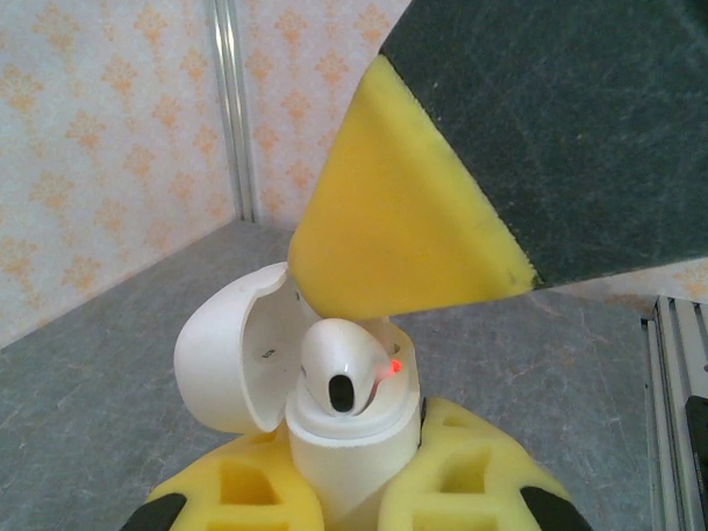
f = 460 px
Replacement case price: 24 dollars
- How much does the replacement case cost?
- 24 dollars
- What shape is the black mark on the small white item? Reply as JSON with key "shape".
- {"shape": "oval"}
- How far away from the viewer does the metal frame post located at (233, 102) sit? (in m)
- around 0.820 m
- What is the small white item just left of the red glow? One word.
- Earbud
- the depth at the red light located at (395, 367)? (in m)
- around 0.074 m
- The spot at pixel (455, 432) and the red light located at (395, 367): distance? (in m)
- around 0.015 m
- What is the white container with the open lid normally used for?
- Storing and charging earbuds
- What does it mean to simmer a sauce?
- Cook it just below boiling
